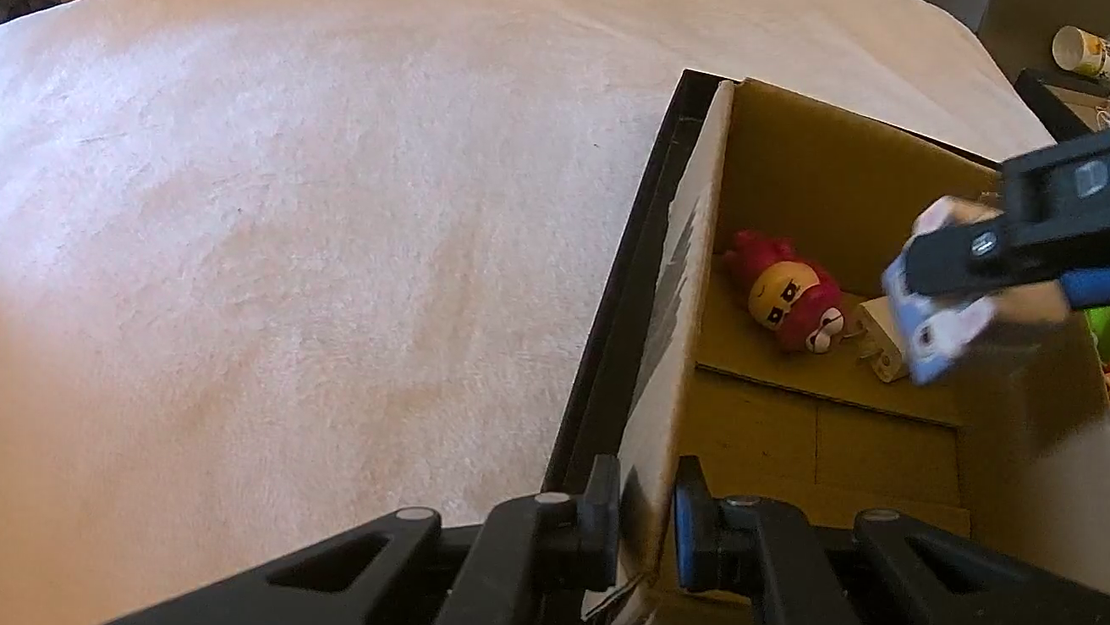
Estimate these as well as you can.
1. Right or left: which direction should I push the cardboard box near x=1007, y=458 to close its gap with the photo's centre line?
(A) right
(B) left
B
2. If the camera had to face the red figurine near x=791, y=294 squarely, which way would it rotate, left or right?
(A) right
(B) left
A
